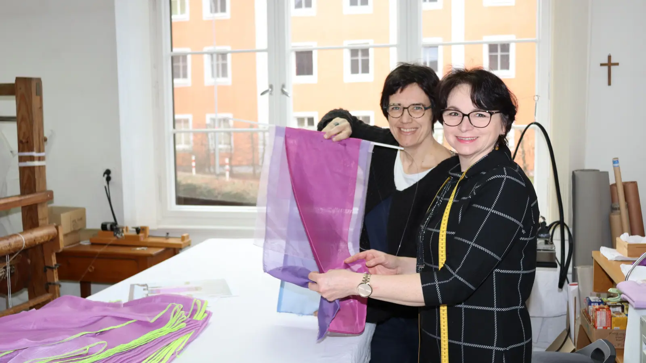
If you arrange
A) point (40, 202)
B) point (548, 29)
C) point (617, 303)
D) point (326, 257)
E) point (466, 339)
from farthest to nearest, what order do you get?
1. point (548, 29)
2. point (40, 202)
3. point (617, 303)
4. point (326, 257)
5. point (466, 339)

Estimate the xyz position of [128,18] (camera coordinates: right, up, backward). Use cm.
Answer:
(-122, 102, -343)

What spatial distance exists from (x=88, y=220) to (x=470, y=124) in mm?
3026

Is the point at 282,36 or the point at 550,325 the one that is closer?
the point at 550,325

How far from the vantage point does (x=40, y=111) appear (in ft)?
8.36

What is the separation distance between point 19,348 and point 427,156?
4.18 feet

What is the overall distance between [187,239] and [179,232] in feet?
0.74

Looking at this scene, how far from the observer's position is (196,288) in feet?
6.72

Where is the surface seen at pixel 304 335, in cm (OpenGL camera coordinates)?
(-6, -45, -160)

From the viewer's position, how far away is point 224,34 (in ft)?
11.8

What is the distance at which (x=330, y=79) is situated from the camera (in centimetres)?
349

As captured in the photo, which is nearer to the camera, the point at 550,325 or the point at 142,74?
the point at 550,325

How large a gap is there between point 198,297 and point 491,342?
3.61 ft

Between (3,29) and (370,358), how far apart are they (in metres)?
3.30

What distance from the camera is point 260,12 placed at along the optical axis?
11.6 ft

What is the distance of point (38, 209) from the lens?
8.38 feet

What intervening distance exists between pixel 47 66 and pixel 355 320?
2.96 metres

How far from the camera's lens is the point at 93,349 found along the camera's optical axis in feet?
4.49

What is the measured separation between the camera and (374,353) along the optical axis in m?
1.79

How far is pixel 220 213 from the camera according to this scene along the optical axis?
362 centimetres

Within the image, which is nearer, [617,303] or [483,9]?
[617,303]

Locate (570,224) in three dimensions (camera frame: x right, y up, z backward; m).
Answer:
(1.32, -0.23, -2.90)

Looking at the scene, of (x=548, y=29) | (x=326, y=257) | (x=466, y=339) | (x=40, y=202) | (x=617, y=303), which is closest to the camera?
(x=466, y=339)
